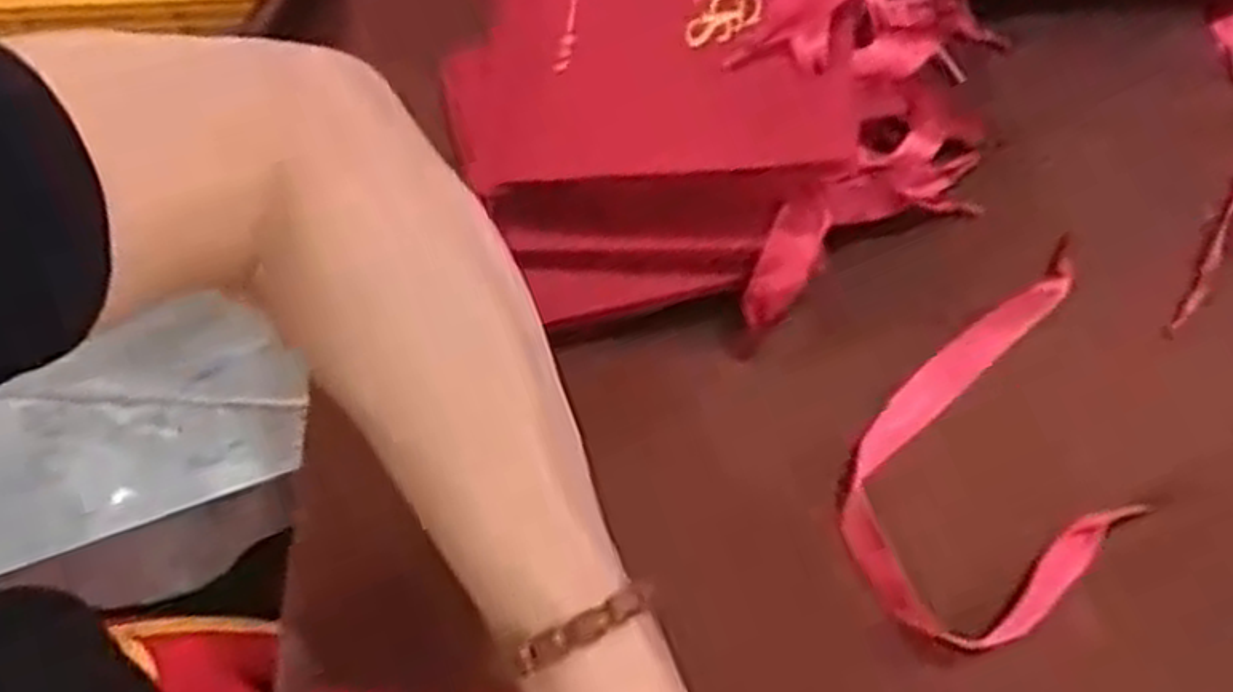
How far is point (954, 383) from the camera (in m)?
0.422
